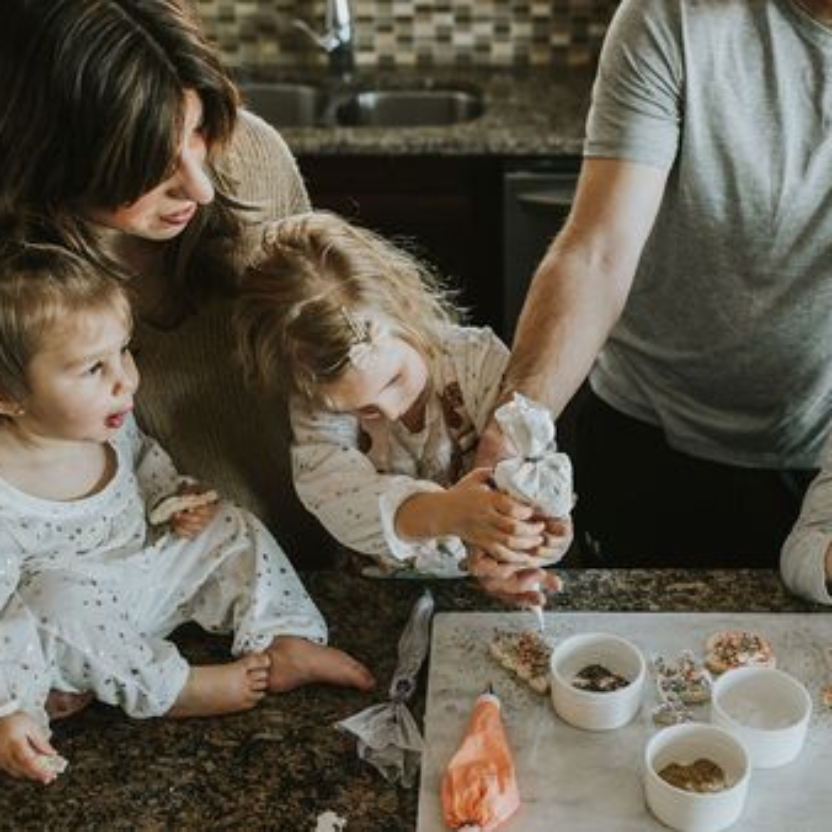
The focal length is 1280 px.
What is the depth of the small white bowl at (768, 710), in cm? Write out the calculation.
Endpoints: (760, 665), (760, 768)
True size ≈ 9.9 cm
Apparent size = 768 - 665 = 103 px
Distance = focal length * true size / apparent size = 1280 * 9.9 / 103 = 123.0 cm
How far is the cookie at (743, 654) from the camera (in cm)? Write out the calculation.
Endpoints: (704, 660), (771, 648)
True size ≈ 6.9 cm
Apparent size = sqrt((771 - 704)^2 + (660 - 648)^2) = 68 px
Distance = focal length * true size / apparent size = 1280 * 6.9 / 68 = 129.9 cm
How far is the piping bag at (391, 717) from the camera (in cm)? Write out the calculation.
Endpoints: (426, 588), (408, 788)
True size ≈ 19.1 cm
Apparent size = sqrt((426 - 408)^2 + (788 - 588)^2) = 201 px
Distance = focal length * true size / apparent size = 1280 * 19.1 / 201 = 121.6 cm
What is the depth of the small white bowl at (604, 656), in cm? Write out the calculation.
Endpoints: (597, 631), (597, 732)
True size ≈ 9.6 cm
Apparent size = 732 - 631 = 101 px
Distance = focal length * true size / apparent size = 1280 * 9.6 / 101 = 121.7 cm
